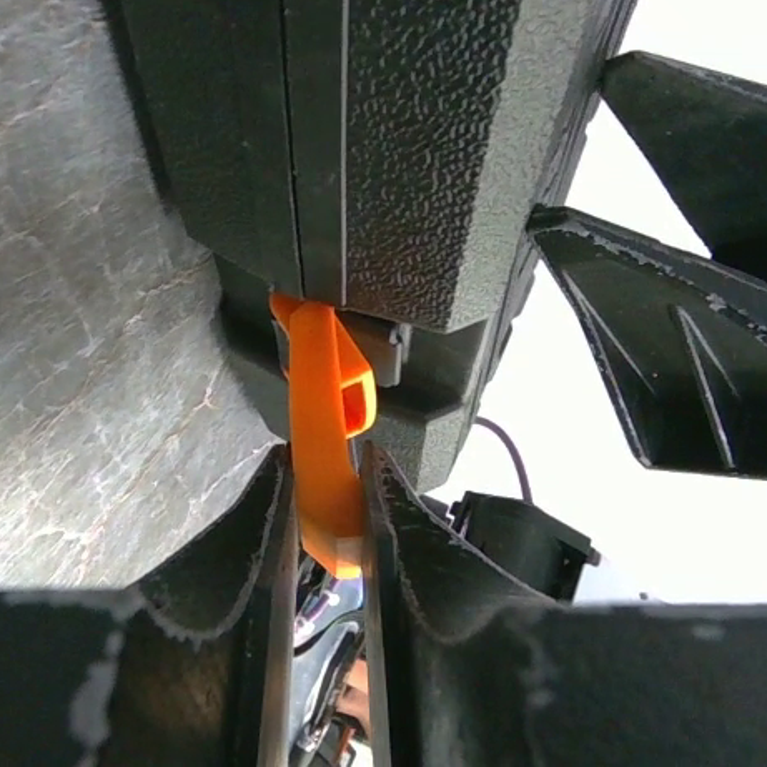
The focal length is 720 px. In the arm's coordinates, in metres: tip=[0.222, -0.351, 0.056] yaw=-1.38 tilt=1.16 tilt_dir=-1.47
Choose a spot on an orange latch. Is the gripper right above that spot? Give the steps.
Orange latch: at (331, 375)
Going straight down, the gripper lands at: (138, 383)
Error right in the picture ≈ 0.004 m
Error up in the picture ≈ 0.024 m
Picture right, in the arm's axes = (cos(yaw), sin(yaw)) = (cos(-1.38), sin(-1.38)) = (0.190, -0.982)
Picture up, in the arm's axes = (-sin(yaw), cos(yaw)) = (0.982, 0.190)
Move = error right × picture right + error up × picture up = 0.004 × (0.190, -0.982) + 0.024 × (0.982, 0.190) = (0.024, 0.001) m
Goal = tip + move = (0.222, -0.351) + (0.024, 0.001) = (0.246, -0.350) m
Length of the move = √(0.024² + 0.001²) = 0.024 m
Lined up (within 0.02 m)? 0.024 ≥ 0.02, so no
